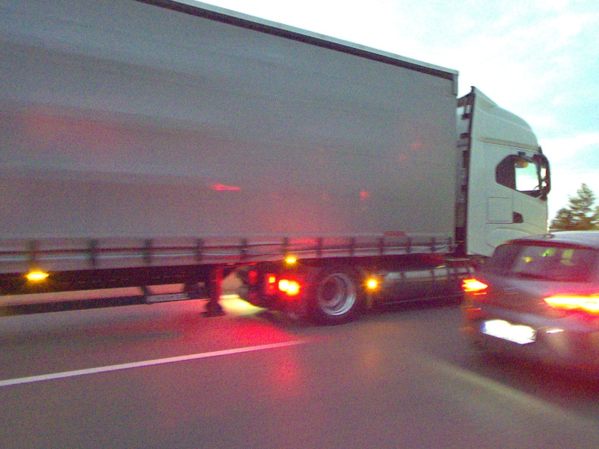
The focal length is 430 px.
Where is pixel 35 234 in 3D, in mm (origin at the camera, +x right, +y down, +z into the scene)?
(-2669, 100, 4738)

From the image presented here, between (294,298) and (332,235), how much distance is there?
3.42 feet

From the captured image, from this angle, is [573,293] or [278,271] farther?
[278,271]

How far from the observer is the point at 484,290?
9.23 feet

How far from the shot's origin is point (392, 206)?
24.3 feet

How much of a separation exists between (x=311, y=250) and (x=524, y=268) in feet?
11.0

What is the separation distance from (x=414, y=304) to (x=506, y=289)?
2.16 ft

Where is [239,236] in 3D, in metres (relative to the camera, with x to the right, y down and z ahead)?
(-0.75, 0.15, 5.59)

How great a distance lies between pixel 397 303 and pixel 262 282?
125 inches

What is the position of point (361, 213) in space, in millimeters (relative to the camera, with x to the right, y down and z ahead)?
(928, -155, 6393)

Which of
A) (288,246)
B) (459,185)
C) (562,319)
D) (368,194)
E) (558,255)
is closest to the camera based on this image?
(562,319)

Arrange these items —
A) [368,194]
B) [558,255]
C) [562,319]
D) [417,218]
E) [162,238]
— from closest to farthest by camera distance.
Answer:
[562,319]
[558,255]
[162,238]
[368,194]
[417,218]

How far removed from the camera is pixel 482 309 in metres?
2.74

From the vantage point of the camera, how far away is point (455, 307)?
267 centimetres

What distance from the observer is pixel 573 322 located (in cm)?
301

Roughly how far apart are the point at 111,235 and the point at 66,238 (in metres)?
0.42

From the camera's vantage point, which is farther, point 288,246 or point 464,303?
point 288,246

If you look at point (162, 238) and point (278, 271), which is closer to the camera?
point (162, 238)

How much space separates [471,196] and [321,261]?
10.6 ft

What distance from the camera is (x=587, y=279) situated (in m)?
3.31

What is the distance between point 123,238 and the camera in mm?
5055

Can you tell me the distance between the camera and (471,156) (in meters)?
7.85

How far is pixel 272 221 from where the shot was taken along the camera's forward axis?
5799mm
